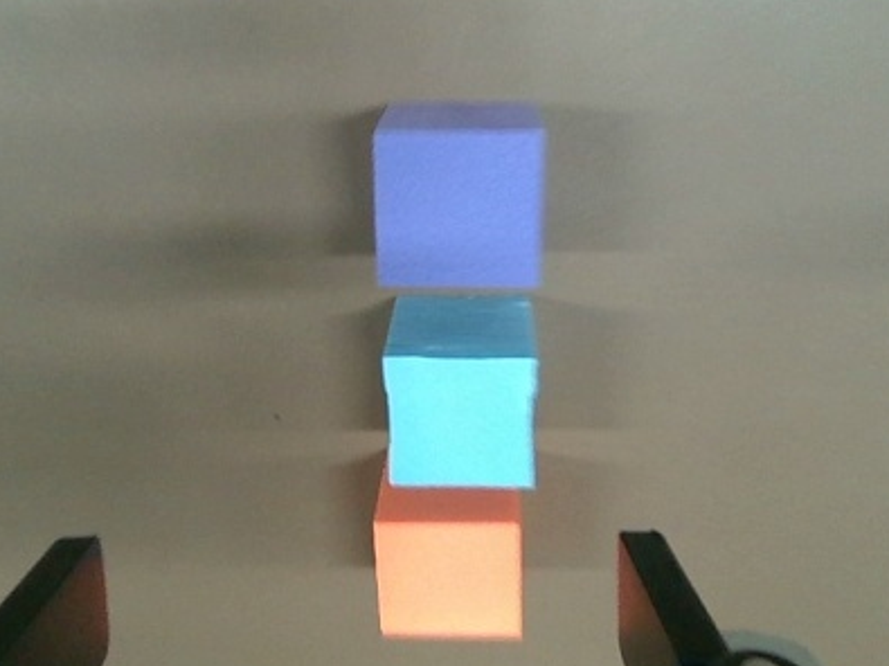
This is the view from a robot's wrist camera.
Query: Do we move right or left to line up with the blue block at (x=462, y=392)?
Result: right
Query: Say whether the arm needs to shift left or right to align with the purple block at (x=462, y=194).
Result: right
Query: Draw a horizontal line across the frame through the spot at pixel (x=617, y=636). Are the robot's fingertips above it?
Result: yes
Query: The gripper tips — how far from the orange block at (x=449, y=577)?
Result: 0.22 m
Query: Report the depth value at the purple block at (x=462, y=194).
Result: 0.31 m
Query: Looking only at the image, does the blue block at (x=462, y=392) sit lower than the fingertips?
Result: no
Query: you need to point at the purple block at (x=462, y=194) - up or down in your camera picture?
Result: up
